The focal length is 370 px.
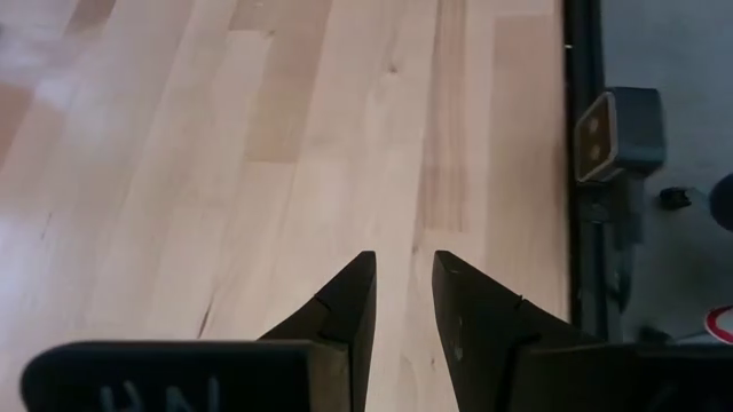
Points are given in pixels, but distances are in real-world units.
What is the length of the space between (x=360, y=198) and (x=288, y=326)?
0.20 m

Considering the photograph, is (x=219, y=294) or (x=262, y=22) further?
(x=262, y=22)

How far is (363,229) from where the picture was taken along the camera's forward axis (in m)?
0.26

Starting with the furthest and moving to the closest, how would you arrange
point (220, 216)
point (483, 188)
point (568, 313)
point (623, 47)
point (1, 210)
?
point (623, 47), point (1, 210), point (220, 216), point (483, 188), point (568, 313)

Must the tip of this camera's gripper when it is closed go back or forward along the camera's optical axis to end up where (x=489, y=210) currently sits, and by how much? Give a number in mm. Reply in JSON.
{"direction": "forward", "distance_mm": 140}

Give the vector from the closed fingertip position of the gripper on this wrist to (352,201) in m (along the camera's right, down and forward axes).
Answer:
(-0.023, -0.025, 0.158)

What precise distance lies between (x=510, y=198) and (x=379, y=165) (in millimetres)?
94

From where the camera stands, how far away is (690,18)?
105.6 centimetres

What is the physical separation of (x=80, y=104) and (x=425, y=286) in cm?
35.8

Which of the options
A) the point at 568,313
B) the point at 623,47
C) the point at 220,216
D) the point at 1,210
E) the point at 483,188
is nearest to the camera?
the point at 568,313

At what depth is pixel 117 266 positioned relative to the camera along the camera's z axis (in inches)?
11.11

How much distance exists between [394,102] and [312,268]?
14.1cm

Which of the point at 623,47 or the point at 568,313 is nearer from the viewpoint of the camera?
the point at 568,313

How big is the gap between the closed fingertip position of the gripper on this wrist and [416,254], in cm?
14.0

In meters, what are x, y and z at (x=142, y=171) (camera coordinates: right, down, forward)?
(-0.190, -0.032, 0.307)

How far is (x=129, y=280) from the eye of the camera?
0.28 meters

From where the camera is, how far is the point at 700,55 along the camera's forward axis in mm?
1020

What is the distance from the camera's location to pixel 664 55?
1025 mm

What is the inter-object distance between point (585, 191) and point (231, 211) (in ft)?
0.81

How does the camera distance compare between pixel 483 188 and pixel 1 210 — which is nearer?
pixel 483 188

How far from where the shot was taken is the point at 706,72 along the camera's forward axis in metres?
1.00

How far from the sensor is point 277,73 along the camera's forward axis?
31.7 centimetres

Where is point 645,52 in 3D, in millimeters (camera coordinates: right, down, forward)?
(778, -446, 1034)

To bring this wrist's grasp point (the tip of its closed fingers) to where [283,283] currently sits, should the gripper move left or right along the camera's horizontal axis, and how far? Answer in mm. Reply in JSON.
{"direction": "left", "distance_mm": 70}

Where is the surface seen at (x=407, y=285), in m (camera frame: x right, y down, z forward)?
(0.024, 0.049, 0.242)

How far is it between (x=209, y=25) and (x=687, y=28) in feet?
4.31

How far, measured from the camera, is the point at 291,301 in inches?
9.88
